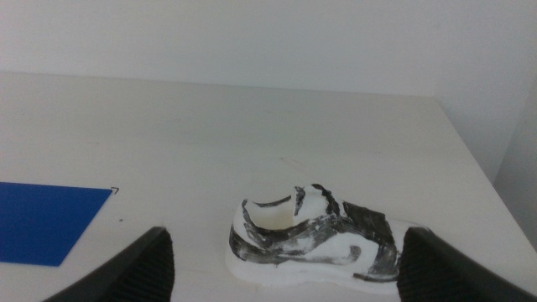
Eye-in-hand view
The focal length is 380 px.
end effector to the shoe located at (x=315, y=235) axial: 13 cm
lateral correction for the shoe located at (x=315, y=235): right
